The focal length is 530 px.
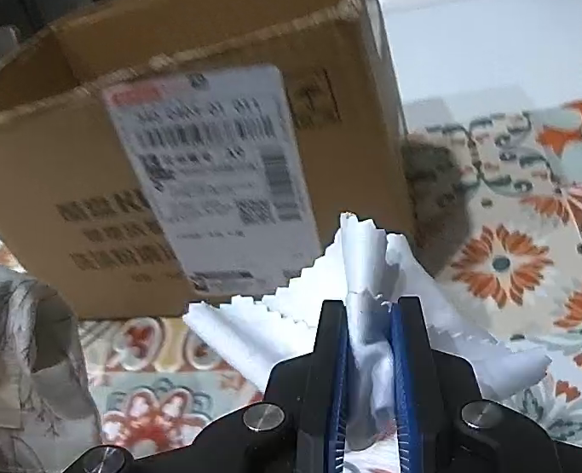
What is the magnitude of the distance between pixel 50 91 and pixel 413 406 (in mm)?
343

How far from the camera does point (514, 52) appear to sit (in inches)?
16.14

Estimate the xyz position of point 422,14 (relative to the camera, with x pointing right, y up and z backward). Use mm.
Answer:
(139, 239, -521)

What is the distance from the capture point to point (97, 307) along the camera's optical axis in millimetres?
308

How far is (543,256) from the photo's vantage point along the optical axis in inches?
9.96

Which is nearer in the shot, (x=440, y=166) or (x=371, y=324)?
(x=371, y=324)

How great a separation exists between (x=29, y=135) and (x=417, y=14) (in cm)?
44.7

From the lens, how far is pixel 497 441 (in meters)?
0.070

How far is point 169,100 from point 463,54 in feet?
1.077

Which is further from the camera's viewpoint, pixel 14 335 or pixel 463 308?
pixel 463 308

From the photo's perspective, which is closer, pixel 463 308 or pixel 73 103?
pixel 73 103

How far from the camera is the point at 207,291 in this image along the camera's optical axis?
0.279 meters

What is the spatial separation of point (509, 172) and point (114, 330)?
0.870 ft

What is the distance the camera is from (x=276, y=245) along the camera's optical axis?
0.246 metres

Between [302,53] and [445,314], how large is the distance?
0.332 ft

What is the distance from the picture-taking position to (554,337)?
0.716ft

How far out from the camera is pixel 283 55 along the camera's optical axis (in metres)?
0.176

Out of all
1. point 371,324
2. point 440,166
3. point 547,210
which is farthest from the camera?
point 440,166

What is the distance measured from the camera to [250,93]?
0.618 feet

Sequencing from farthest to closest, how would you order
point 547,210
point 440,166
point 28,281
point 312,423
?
point 440,166 → point 547,210 → point 28,281 → point 312,423

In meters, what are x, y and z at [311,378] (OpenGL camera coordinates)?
(0.003, -0.025, -0.091)

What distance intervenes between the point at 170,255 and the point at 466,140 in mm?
213

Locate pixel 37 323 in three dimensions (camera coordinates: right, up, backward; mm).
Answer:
(-91, -32, -170)
